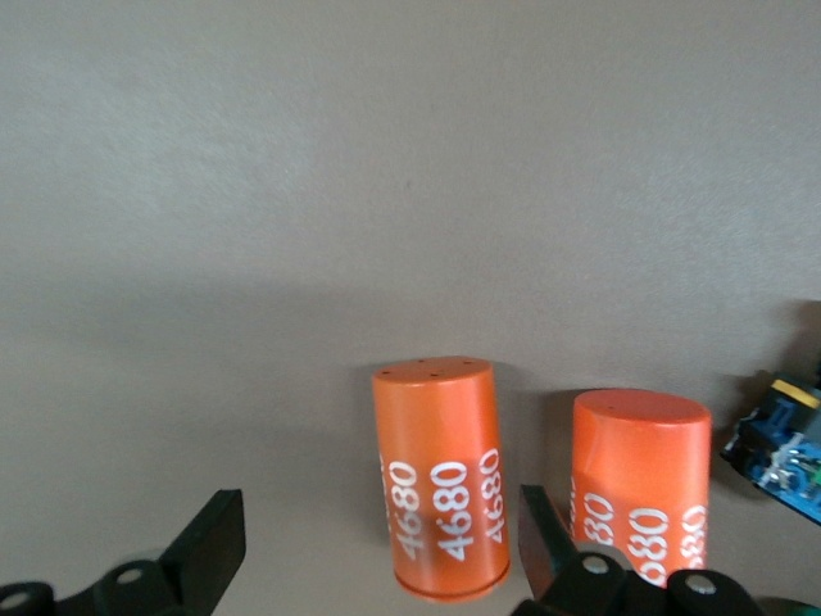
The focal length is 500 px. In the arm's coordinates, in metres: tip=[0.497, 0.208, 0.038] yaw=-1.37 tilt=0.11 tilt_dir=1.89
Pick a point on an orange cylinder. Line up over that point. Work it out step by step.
Orange cylinder: at (438, 422)
Spot straight below the gripper: (389, 483)
Gap right in the image ≈ 0.018 m
Gap up in the image ≈ 0.023 m
Image right, in the arm's axes = (cos(yaw), sin(yaw)) = (cos(-1.37), sin(-1.37)) = (0.199, -0.980)
Image up, in the arm's axes = (-sin(yaw), cos(yaw)) = (0.980, 0.199)
Move = gap right · image right + gap up · image up = 0.018 · (0.199, -0.980) + 0.023 · (0.980, 0.199) = (0.026, -0.013) m
New position = tip + move = (0.497, 0.208) + (0.026, -0.013) = (0.523, 0.195) m
Length of the move = √(0.026² + (-0.013)²) = 0.029 m
Already lined up (within 0.02 m)? 0.029 ≥ 0.02, so no
